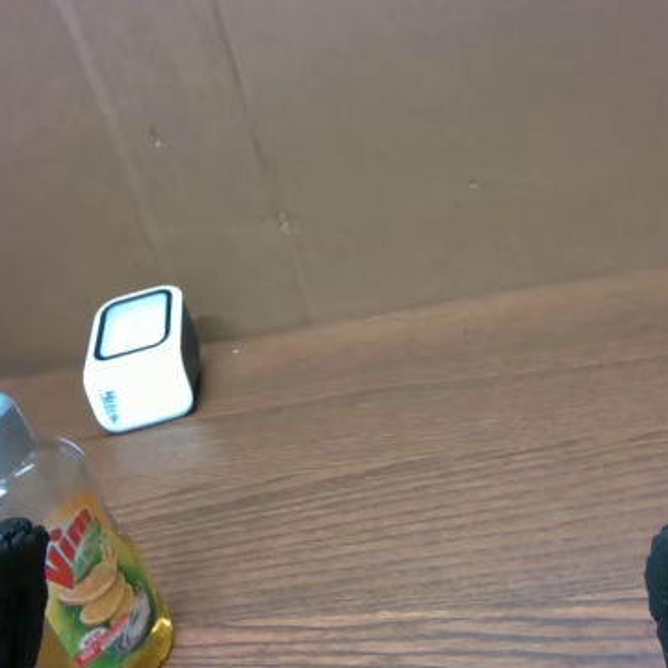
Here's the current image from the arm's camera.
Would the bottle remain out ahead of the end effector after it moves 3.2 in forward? yes
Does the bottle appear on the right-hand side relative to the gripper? no
